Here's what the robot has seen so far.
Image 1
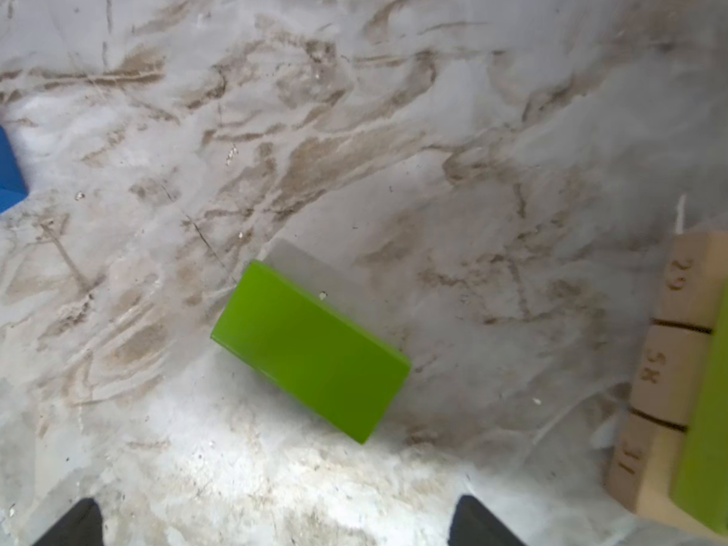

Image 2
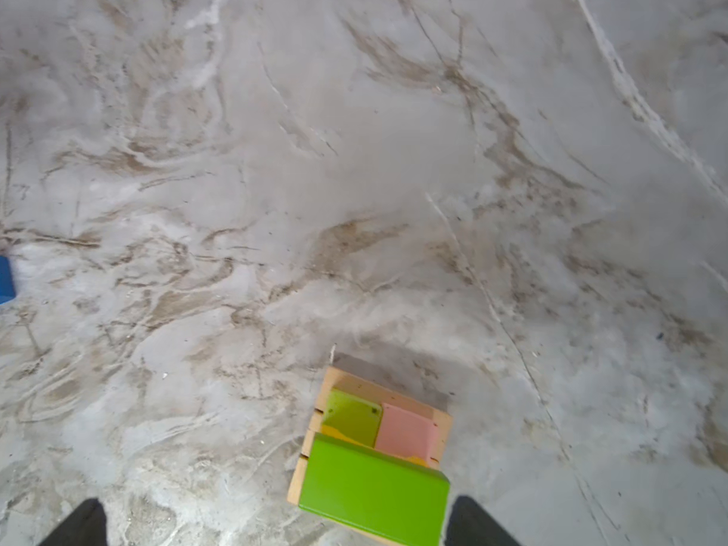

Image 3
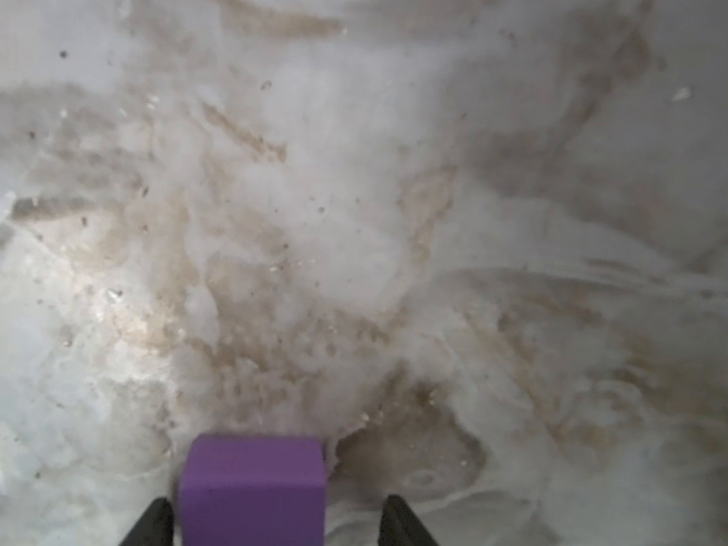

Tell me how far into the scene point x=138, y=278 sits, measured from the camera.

0.078 metres

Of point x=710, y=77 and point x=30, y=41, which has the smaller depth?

point x=30, y=41

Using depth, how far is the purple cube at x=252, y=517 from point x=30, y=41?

0.100 metres

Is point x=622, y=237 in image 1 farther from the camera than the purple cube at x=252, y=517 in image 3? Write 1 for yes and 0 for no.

1

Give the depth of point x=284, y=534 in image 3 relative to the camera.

0.083 metres

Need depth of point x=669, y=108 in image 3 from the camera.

0.095 metres

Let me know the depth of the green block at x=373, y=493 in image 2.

0.171 metres

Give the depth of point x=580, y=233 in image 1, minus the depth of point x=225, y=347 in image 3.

0.061 metres

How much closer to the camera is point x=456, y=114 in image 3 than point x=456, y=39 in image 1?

0.060 metres

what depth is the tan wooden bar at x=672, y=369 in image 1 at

0.133 metres

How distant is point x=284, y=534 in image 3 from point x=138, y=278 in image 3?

0.061 metres

